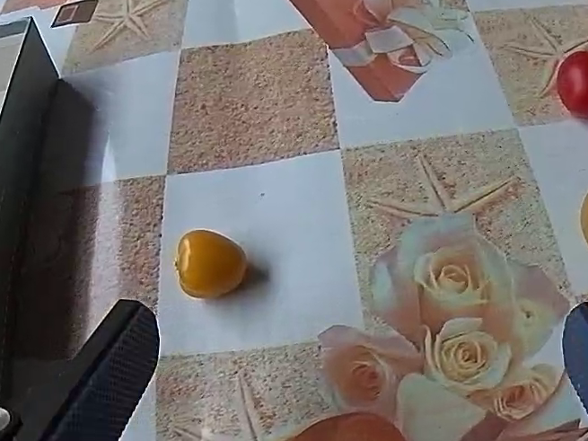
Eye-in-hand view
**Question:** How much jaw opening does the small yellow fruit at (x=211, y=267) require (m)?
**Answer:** around 0.021 meters

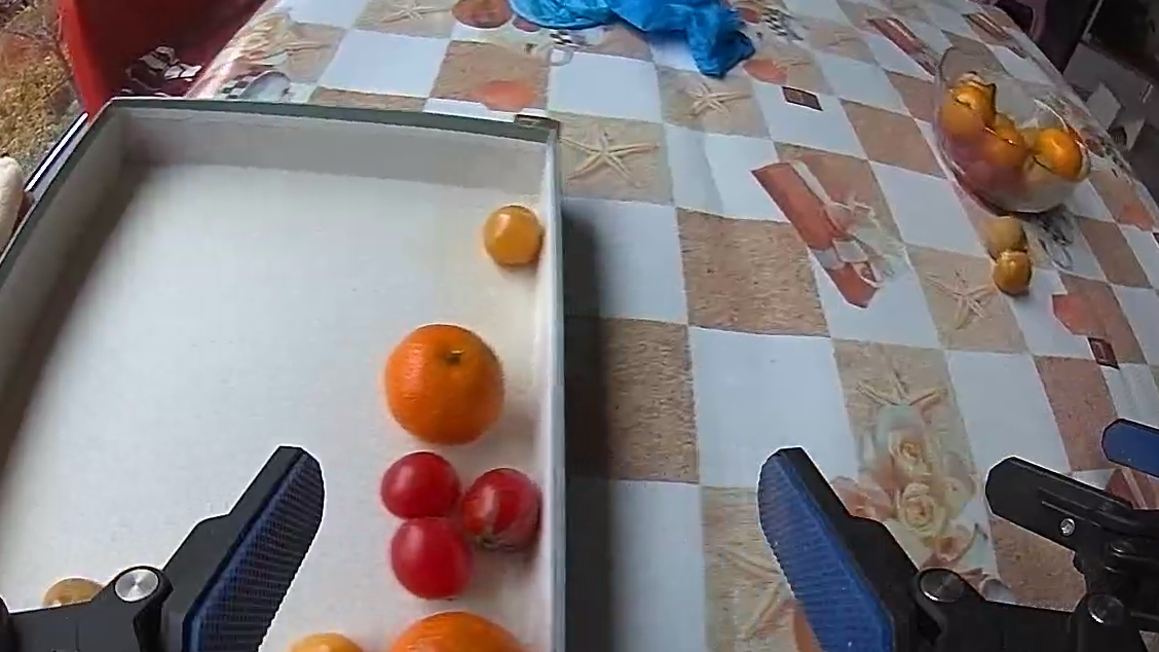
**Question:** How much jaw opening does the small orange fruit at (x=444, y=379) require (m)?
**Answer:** around 0.036 meters

